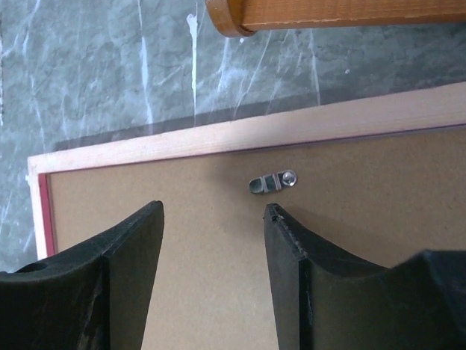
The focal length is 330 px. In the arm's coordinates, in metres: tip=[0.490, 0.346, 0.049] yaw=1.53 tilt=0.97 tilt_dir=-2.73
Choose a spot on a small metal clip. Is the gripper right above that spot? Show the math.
Small metal clip: pixel (269, 183)
Where the gripper would land: (239, 203)
Error right in the picture ~ 0.018 m
Error up in the picture ~ 0.012 m
Picture right, in the arm's axes = (cos(yaw), sin(yaw)) = (cos(1.53), sin(1.53)) = (0.041, 0.999)
Picture up, in the arm's axes = (-sin(yaw), cos(yaw)) = (-0.999, 0.041)
Move = error right * picture right + error up * picture up = 0.018 * (0.041, 0.999) + 0.012 * (-0.999, 0.041) = (-0.011, 0.018) m
Goal = tip + move = (0.490, 0.346) + (-0.011, 0.018) = (0.479, 0.364) m
Distance to move = sqrt((-0.011)**2 + 0.018**2) = 0.021 m
Lined up (within 0.02 m)? 0.021 >= 0.02, so no
